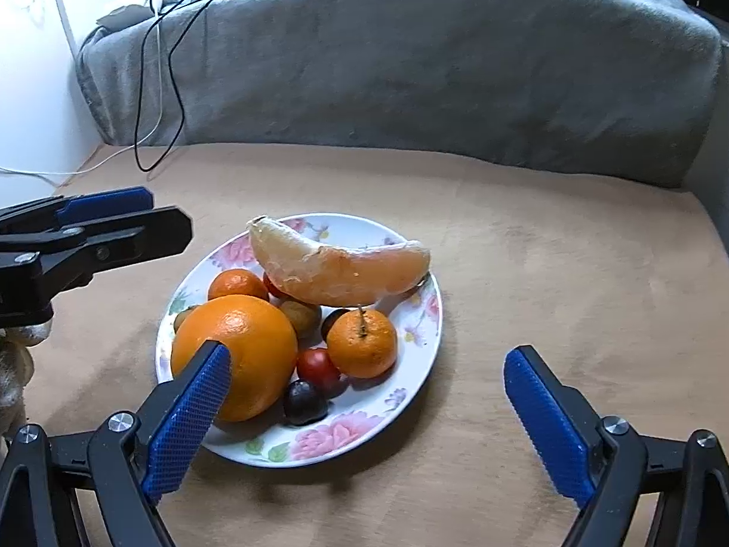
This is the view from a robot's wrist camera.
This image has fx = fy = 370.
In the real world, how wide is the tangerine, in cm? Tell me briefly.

The real width of the tangerine is roughly 3.7 cm.

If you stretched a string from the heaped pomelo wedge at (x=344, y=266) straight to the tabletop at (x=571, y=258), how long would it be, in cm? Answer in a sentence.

The real-world distance between the heaped pomelo wedge and the tabletop is approximately 17.0 cm.

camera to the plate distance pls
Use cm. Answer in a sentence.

The range from the camera to the plate is 18.8 cm.

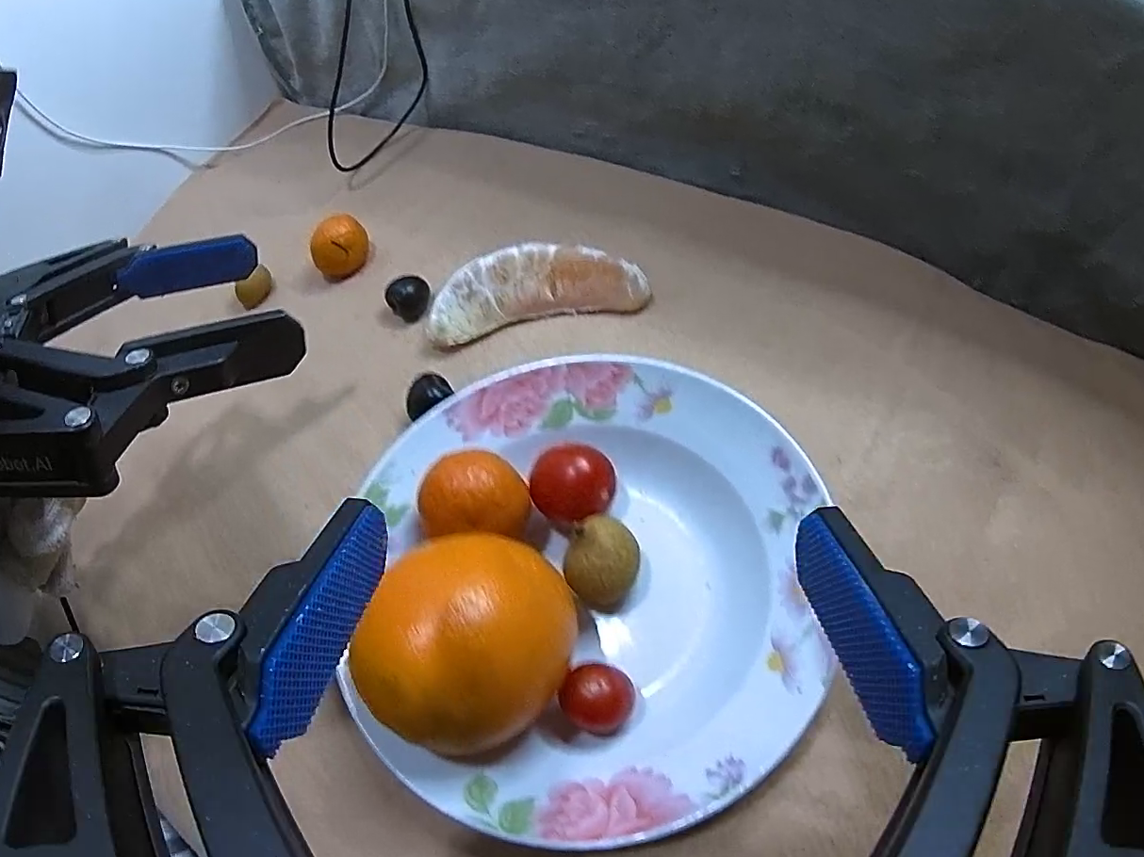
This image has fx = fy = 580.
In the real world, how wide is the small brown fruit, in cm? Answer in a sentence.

The real width of the small brown fruit is roughly 2.6 cm.

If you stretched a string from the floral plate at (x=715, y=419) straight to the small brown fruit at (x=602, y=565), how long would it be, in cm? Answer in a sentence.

The real-world distance between the floral plate and the small brown fruit is approximately 6.9 cm.

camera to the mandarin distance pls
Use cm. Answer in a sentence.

The range from the camera to the mandarin is 19.1 cm.

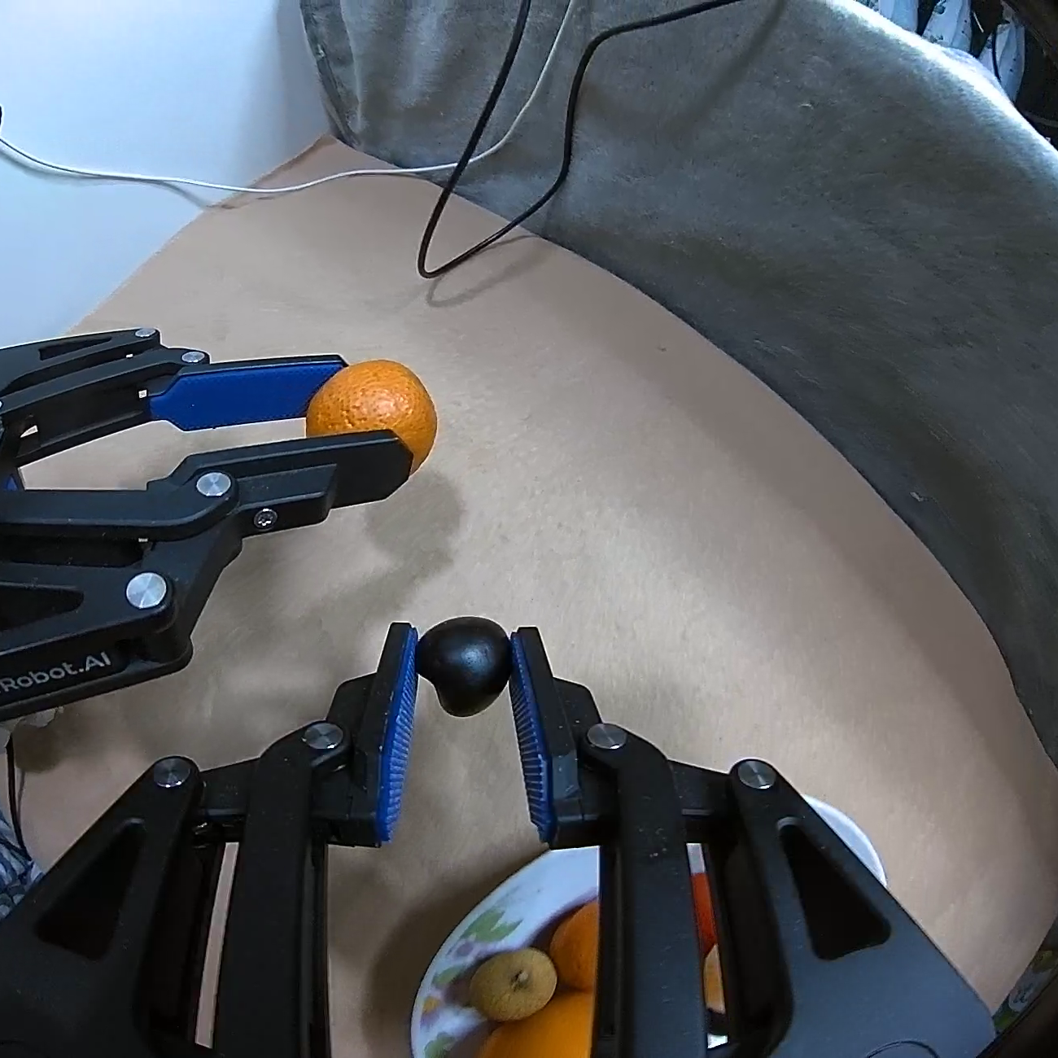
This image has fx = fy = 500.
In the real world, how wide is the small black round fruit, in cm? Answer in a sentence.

The real width of the small black round fruit is roughly 2.1 cm.

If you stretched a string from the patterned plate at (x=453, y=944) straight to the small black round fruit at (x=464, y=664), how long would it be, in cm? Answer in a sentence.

The real-world distance between the patterned plate and the small black round fruit is approximately 9.8 cm.

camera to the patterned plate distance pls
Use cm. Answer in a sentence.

The range from the camera to the patterned plate is 11.2 cm.

